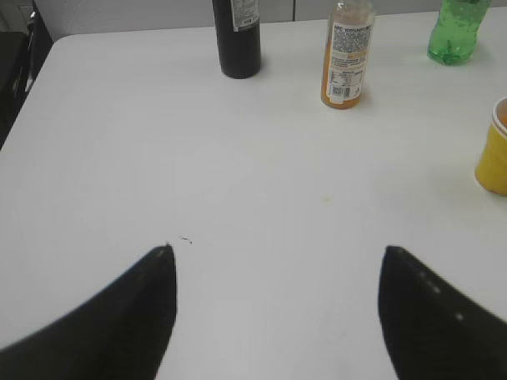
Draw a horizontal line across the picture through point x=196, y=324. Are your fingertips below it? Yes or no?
No.
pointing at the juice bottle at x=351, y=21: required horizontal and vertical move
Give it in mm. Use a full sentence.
The in-plane displacement between the gripper axis and the juice bottle at x=351, y=21 amounts to 82 mm to the right and 65 mm up.
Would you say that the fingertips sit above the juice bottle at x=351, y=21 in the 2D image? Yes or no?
No.
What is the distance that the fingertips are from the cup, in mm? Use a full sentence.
The straight-line distance between the gripper tips and the cup is 365 mm.
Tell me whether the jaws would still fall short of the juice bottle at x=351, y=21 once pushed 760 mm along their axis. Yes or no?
No.
